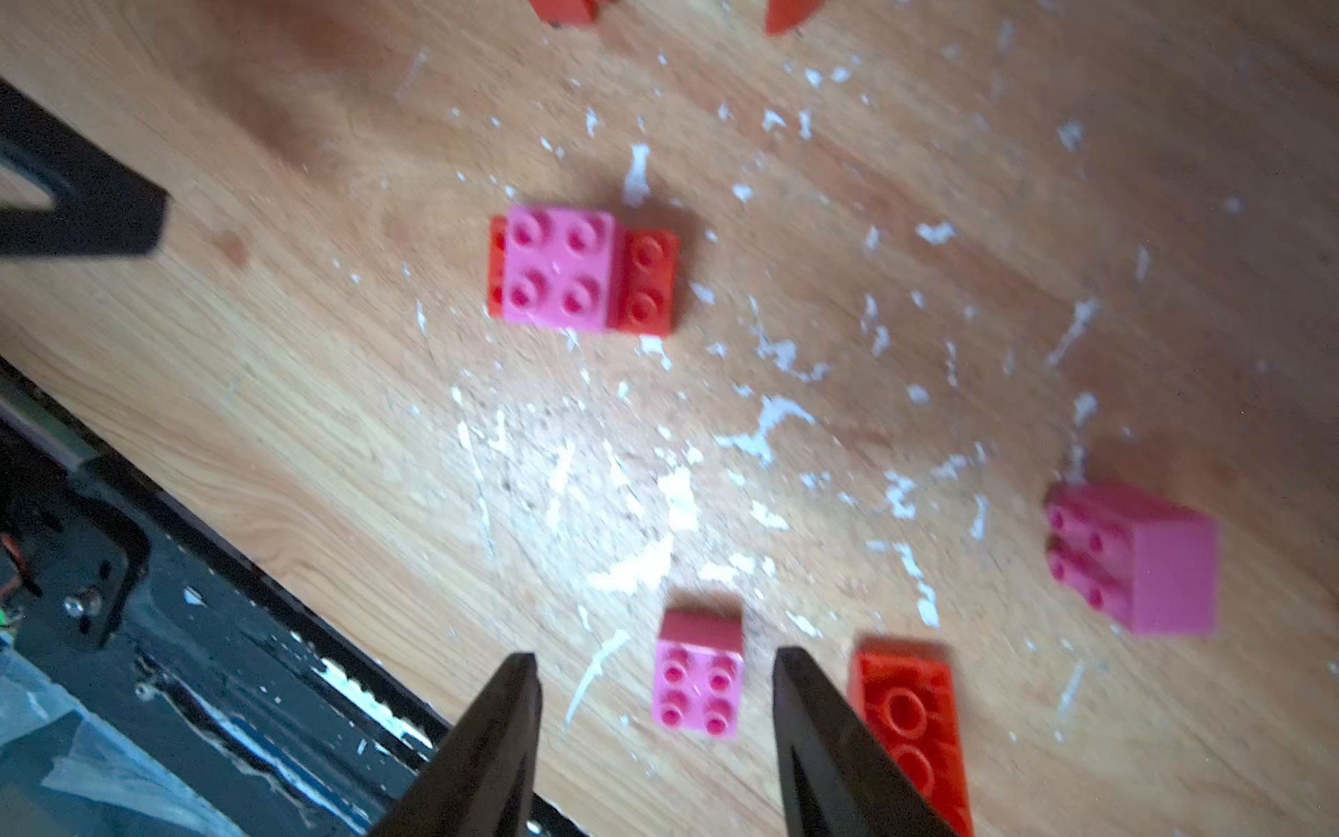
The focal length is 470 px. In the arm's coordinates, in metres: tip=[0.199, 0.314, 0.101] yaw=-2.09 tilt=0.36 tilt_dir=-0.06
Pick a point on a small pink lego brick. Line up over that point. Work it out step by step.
Small pink lego brick: at (699, 646)
Where the gripper would land: (697, 513)
Error right in the picture: about 0.004 m
Error up in the picture: about -0.041 m
Picture right, in the arm's axes = (cos(yaw), sin(yaw)) = (cos(-2.09), sin(-2.09)) = (-0.496, -0.868)
Picture up, in the arm's axes = (-sin(yaw), cos(yaw)) = (0.868, -0.496)
Move = error right * picture right + error up * picture up = 0.004 * (-0.496, -0.868) + (-0.041) * (0.868, -0.496) = (-0.038, 0.017) m
Target = tip + move = (0.199, 0.314) + (-0.038, 0.017) = (0.161, 0.331) m
Length of the move = sqrt((-0.038)^2 + 0.017^2) = 0.042 m
Already lined up (within 0.02 m)? 0.042 >= 0.02, so no
